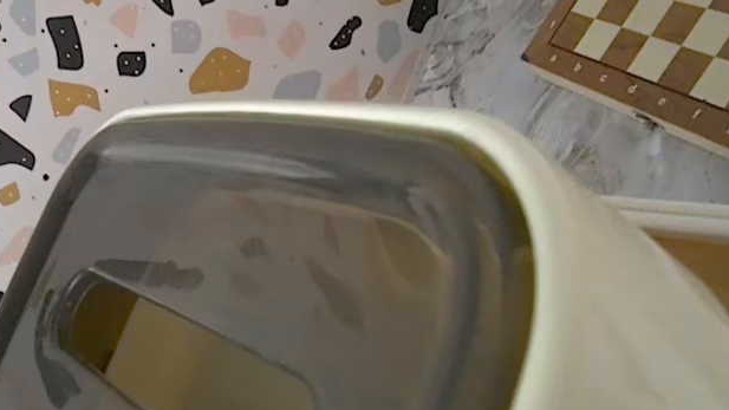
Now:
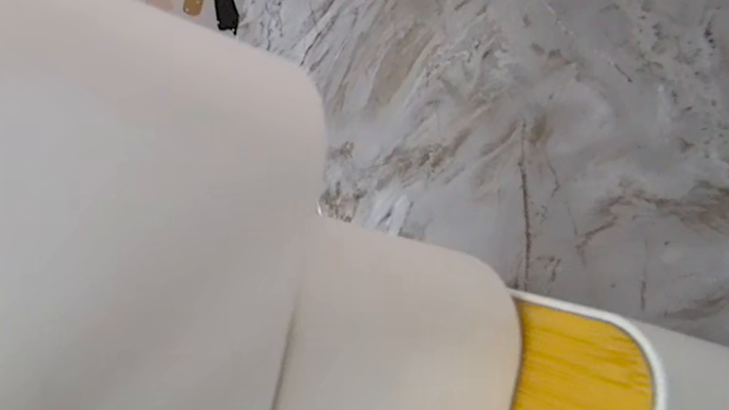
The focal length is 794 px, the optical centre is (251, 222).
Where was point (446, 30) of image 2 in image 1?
hidden
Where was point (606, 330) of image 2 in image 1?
out of view
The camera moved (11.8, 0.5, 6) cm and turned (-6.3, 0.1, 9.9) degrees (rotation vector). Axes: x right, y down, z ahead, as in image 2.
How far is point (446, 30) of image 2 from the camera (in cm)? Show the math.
Match in image 1: hidden, so can't triangulate
Depth by eye ≈ 46.5 cm
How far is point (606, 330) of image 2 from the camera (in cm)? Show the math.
Match in image 1: out of view, so can't triangulate
Depth by eye ≈ 14.7 cm
